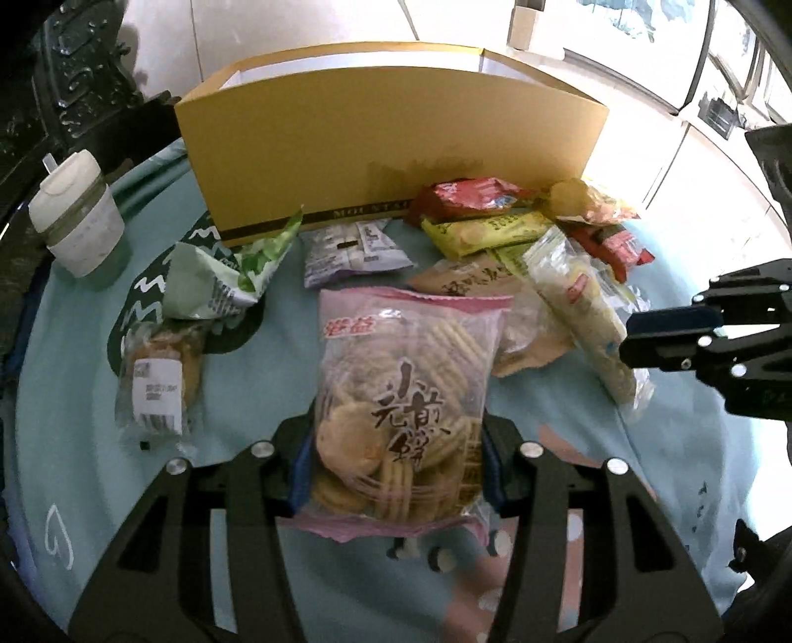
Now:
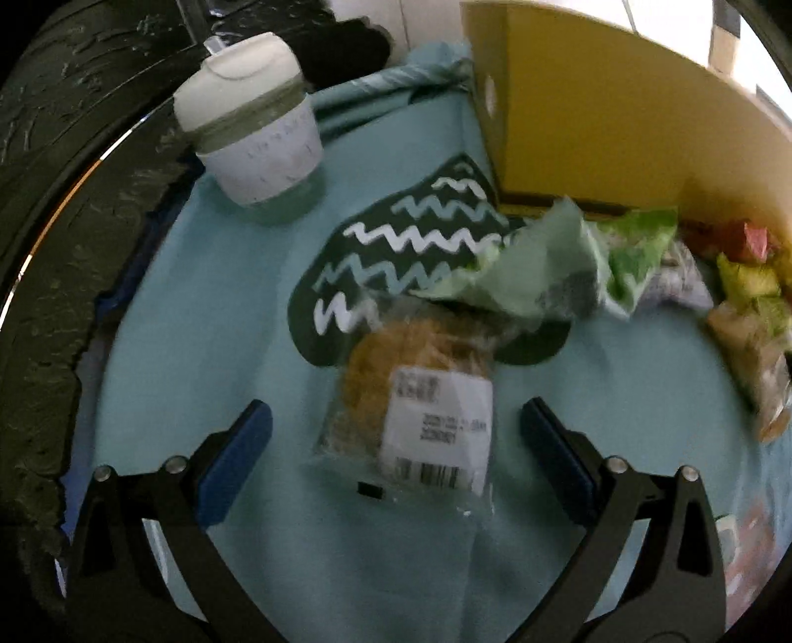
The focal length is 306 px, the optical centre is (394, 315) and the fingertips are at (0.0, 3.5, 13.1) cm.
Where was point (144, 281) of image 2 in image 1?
[29, 345]
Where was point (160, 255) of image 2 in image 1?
[35, 324]
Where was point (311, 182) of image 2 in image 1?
[120, 252]
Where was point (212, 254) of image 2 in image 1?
[64, 318]
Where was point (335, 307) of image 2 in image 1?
[127, 339]
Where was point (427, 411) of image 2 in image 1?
[146, 383]
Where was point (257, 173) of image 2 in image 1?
[81, 256]
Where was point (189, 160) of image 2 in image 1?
[44, 248]
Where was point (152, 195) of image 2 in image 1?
[25, 279]
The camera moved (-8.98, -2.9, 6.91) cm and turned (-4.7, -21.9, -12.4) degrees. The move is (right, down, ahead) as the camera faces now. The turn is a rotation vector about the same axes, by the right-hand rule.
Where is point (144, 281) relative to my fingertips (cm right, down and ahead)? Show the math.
Same point in image 1: (29, 345)
Lens distortion: too large to triangulate
Depth ≈ 14.8 cm
Right of the camera ≈ -16.3 cm
Down from the camera ≈ -2.2 cm
From the fingertips = (right, down, depth) - fingertips = (-16.3, -2.2, 14.8) - (0.0, 3.5, 13.1) = (-16.3, -5.7, 1.7) cm
Between the fingers? no
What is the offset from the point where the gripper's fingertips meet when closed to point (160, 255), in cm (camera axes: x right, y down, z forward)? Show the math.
Same point in image 1: (35, 324)
Lens distortion: too large to triangulate
Depth ≈ 15.8 cm
Right of the camera ≈ -15.8 cm
Down from the camera ≈ -4.0 cm
From the fingertips = (right, down, depth) - fingertips = (-15.8, -4.0, 15.8) - (0.0, 3.5, 13.1) = (-15.8, -7.5, 2.7) cm
Between the fingers? no
